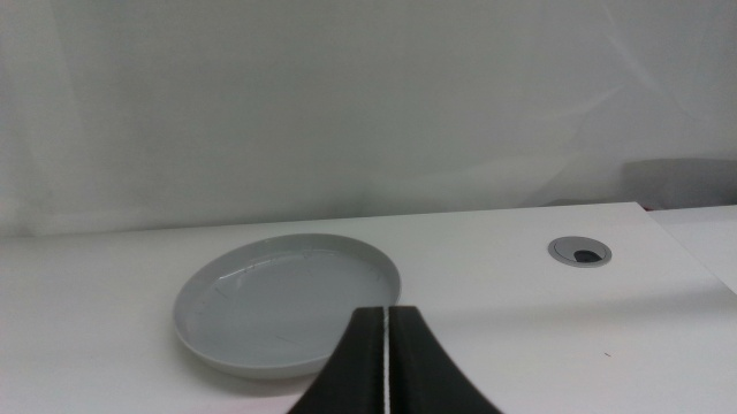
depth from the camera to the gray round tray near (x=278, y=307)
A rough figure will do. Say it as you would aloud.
Four hundred thirty-six millimetres
